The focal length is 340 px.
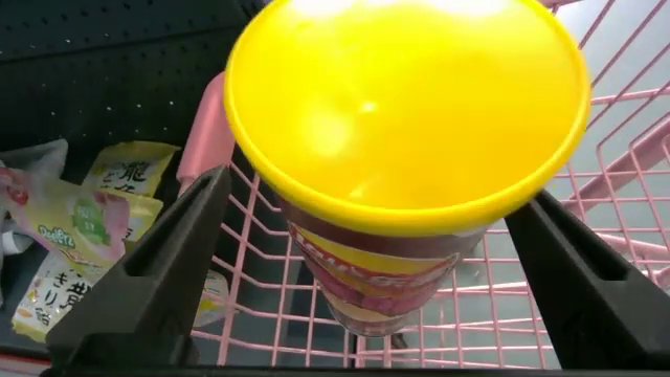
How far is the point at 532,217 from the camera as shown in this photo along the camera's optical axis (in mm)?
97

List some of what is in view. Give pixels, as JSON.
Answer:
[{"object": "small crisp can", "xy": [407, 94]}]

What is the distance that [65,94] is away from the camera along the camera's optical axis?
42.9cm

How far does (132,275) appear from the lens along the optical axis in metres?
0.079

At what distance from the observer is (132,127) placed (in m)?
0.465

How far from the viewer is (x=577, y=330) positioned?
80 mm

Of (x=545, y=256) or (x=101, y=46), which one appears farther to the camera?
(x=101, y=46)

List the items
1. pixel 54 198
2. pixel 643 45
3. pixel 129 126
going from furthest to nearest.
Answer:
pixel 643 45 > pixel 129 126 > pixel 54 198

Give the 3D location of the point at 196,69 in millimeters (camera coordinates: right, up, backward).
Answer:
(-137, 125, -354)

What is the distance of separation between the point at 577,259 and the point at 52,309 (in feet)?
1.639

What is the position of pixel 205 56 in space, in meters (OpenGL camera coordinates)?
(-0.121, 0.132, -0.336)

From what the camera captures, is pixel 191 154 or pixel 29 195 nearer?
pixel 191 154

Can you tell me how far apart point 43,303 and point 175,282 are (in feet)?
1.458

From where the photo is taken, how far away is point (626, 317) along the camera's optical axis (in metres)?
0.067

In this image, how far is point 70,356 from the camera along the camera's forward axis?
0.061m

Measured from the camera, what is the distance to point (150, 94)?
40.1 cm

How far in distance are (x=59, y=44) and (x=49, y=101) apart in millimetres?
126

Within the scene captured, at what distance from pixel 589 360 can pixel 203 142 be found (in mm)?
185
